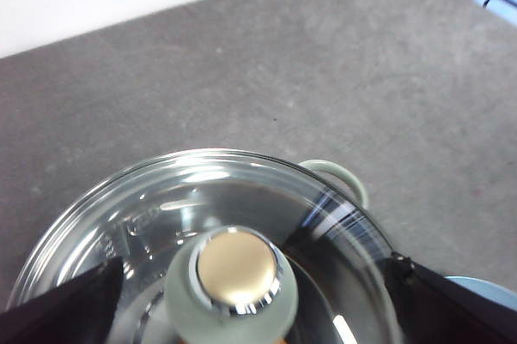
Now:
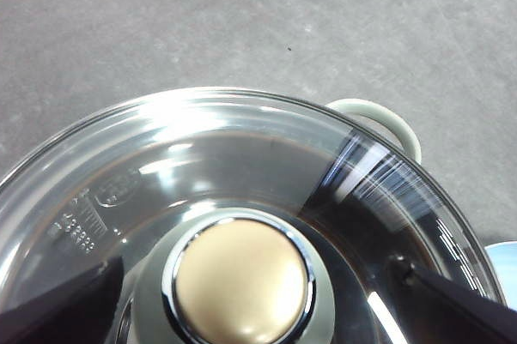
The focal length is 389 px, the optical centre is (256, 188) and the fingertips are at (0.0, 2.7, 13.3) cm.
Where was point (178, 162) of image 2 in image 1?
[188, 202]
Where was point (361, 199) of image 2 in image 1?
[324, 235]
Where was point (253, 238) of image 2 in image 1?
[246, 243]
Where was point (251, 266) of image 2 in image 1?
[244, 259]
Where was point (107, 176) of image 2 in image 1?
[137, 210]
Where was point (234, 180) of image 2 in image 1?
[230, 219]
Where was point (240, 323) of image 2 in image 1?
[235, 289]
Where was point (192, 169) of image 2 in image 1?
[198, 208]
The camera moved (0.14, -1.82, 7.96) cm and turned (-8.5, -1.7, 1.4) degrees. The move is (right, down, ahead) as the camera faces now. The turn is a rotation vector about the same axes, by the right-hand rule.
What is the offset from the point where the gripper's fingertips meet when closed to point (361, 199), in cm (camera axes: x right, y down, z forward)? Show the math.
In image 1: (324, 235)
Lens distortion: small
Without the rotation = (324, 235) rotated by (8.5, 1.7, -1.4) degrees = (336, 175)
Parallax in x = 336 - 361 = -25 px
Pixels from centre = 336 - 256 = 80 px
Depth = (focal length · move right - pixels from centre · move ahead) / parallax = (389 · 0.14 - 80 · 7.96) / (-25) = (54.46 - 636.8) / (-25) = -582.34 / (-25) = 23.3 cm
Right of the camera = (x - centre x) · depth / focal length = (361 - 256) · 23.3 / 389 = 6.3 cm
Down from the camera = (y - centre y) · depth / focal length = (199 - 188) · 23.3 / 389 = 0.7 cm
From the fingertips = (right, down, depth) - fingertips = (6.3, 0.7, 23.3) - (0.0, 2.7, 13.3) = (6.3, -2.0, 10.0) cm
Between the fingers? no
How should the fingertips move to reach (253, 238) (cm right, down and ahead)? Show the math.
In image 1: (246, 243)
Lens distortion: small
Without the rotation = (246, 243) rotated by (8.5, 1.7, -1.4) degrees = (258, 185)
Parallax in y = 185 - 238 = -53 px
Pixels from centre = 185 - 188 = -3 px
Depth = (focal length · move down - pixels from centre · move ahead) / parallax = (389 · (-1.82) - (-3) · 7.96) / (-53) = (-707.98 - (-23.88)) / (-53) = -684.1 / (-53) = 12.9 cm
Right of the camera = (x - centre x) · depth / focal length = (253 - 256) · 12.9 / 389 = -0.1 cm
Down from the camera = (y - centre y) · depth / focal length = (238 - 188) · 12.9 / 389 = 1.7 cm
From the fingertips = (right, down, depth) - fingertips = (-0.1, 1.7, 12.9) - (0.0, 2.7, 13.3) = (-0.1, -1.0, -0.4) cm
Between the fingers? maybe
